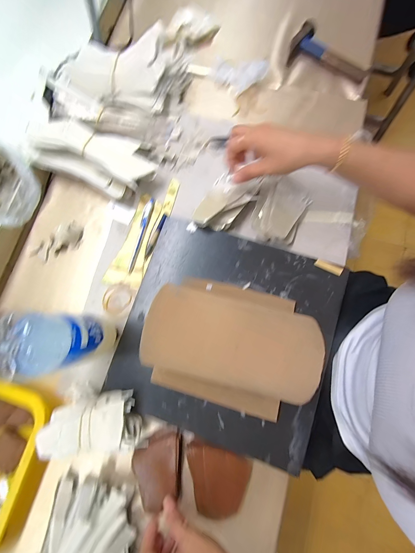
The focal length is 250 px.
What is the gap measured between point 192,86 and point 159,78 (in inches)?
3.93

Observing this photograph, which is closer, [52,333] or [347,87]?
[52,333]

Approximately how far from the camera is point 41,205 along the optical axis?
454mm

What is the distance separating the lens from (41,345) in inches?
9.17

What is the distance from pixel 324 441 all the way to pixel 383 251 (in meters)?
0.398

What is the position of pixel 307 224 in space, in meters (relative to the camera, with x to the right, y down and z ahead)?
(0.167, -0.087, 0.413)

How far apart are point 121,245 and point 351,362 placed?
1.307ft

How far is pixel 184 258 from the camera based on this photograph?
399mm

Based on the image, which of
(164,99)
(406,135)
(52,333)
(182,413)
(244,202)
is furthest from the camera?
(406,135)

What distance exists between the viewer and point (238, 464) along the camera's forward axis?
35.5cm

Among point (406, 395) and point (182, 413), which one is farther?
point (182, 413)

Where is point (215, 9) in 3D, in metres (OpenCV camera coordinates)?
(0.019, -0.635, 0.587)

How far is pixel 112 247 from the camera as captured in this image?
0.433 metres

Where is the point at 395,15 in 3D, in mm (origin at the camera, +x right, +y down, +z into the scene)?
(578, -804, 762)

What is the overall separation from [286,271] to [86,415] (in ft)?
1.155

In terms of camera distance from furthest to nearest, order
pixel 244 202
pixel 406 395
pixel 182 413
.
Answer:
pixel 244 202, pixel 182 413, pixel 406 395

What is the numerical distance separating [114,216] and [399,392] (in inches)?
17.72

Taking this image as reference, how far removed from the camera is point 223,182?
1.380 feet

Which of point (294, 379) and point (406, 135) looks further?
point (406, 135)

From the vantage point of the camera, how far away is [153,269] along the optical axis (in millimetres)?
404

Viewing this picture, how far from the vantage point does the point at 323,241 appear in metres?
0.403

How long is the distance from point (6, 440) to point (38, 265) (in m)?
0.268

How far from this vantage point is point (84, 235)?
0.441 metres
